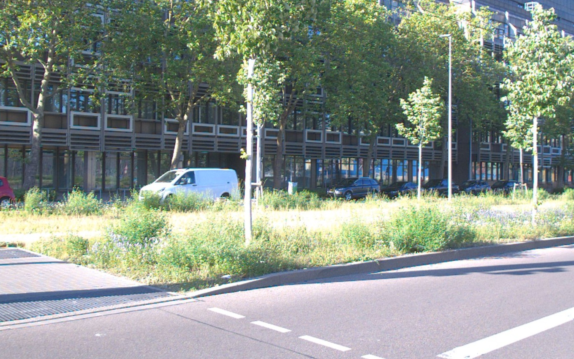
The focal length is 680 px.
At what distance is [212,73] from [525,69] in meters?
23.8

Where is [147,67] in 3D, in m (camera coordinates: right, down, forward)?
(-9.54, -7.32, 46.38)

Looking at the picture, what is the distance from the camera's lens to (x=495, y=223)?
1591 centimetres

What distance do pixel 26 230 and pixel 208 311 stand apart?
8166mm

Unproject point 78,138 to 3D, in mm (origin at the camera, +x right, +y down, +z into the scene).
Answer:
(-14484, -2705, 47083)

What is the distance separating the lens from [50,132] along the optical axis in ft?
147

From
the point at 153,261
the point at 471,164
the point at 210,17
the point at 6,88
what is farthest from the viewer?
the point at 471,164

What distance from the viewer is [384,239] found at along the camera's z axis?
12386 mm

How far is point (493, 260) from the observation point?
1211 centimetres

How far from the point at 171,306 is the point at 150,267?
2.14m

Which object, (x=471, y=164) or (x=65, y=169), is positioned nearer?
(x=65, y=169)

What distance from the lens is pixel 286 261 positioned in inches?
377

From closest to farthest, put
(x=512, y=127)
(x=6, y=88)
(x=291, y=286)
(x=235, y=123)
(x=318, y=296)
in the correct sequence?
(x=318, y=296)
(x=291, y=286)
(x=512, y=127)
(x=6, y=88)
(x=235, y=123)

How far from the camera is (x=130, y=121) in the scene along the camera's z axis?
4888 centimetres

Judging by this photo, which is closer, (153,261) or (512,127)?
(153,261)

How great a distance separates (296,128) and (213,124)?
986 centimetres

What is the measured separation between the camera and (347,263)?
32.7 feet

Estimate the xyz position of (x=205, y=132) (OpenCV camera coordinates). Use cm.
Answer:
(-646, -351, 5354)

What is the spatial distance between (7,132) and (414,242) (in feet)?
121

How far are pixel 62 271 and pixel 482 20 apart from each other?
62.4 metres

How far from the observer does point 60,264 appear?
31.2 ft

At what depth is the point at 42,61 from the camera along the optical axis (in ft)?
129

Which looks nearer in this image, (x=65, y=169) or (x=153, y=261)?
(x=153, y=261)
